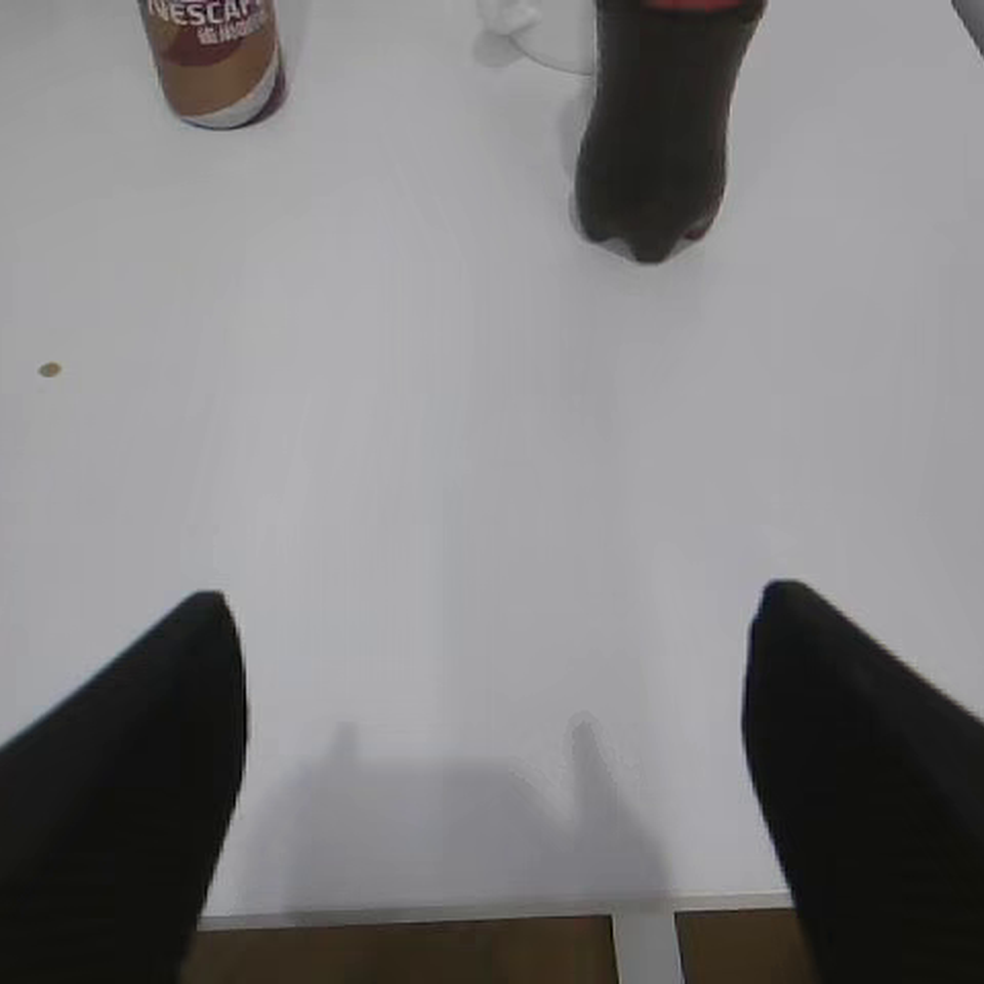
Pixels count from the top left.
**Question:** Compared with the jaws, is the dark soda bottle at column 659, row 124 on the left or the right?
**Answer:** right

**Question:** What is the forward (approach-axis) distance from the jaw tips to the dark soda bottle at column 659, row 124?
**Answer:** 10.6 inches

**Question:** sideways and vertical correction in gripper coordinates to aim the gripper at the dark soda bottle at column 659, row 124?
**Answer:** 2.4 inches right, 1.3 inches up

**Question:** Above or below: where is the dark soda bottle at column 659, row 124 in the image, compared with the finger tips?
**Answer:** above

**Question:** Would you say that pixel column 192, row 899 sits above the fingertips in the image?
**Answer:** no

